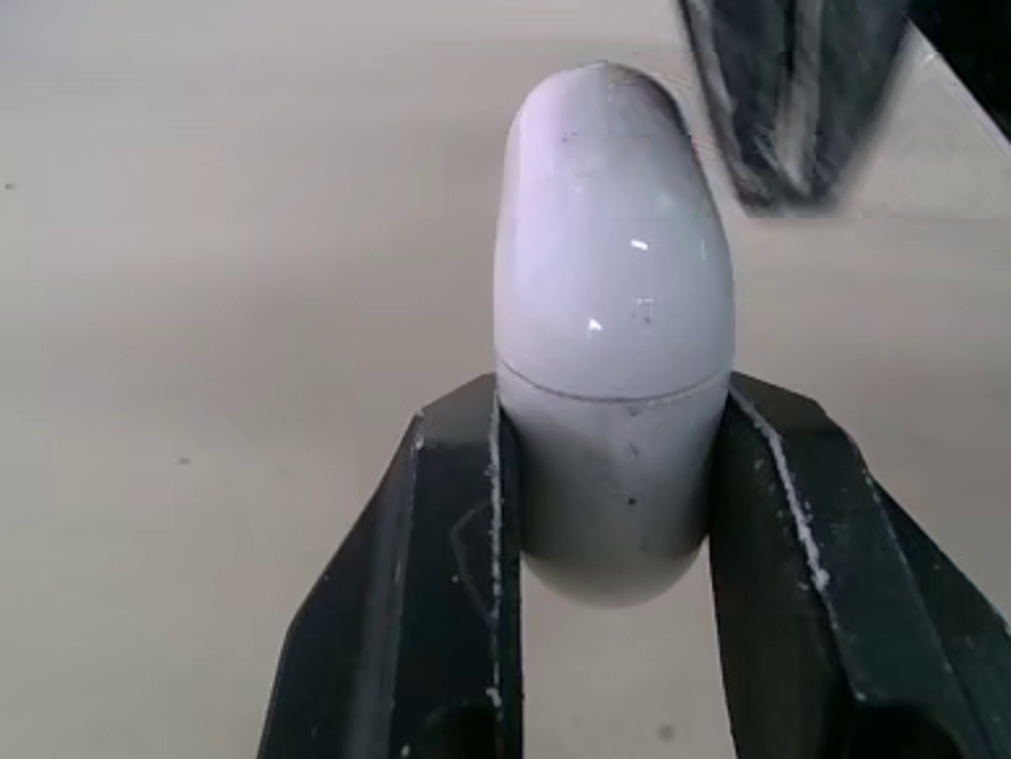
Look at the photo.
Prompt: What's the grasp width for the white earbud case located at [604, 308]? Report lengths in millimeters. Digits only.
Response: 19

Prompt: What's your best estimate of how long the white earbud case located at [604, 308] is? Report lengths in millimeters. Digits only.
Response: 48

